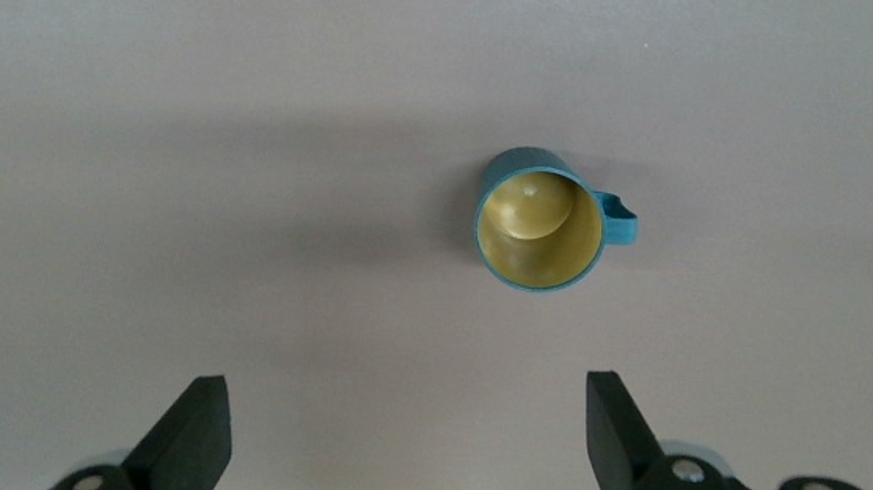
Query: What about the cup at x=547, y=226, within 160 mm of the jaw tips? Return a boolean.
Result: false
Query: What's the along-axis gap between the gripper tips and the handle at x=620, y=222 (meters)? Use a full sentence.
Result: In the gripper's forward direction, the gap from the tips to the handle at x=620, y=222 measures 0.224 m.
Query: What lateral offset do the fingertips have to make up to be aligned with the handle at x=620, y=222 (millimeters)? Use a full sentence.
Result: Seen from the wrist camera, the handle at x=620, y=222 is offset from the fingertips by 123 mm right.
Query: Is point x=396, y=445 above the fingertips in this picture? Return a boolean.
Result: False.
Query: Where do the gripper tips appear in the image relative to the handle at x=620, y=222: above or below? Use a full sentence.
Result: In the image, the gripper tips are below the handle at x=620, y=222.
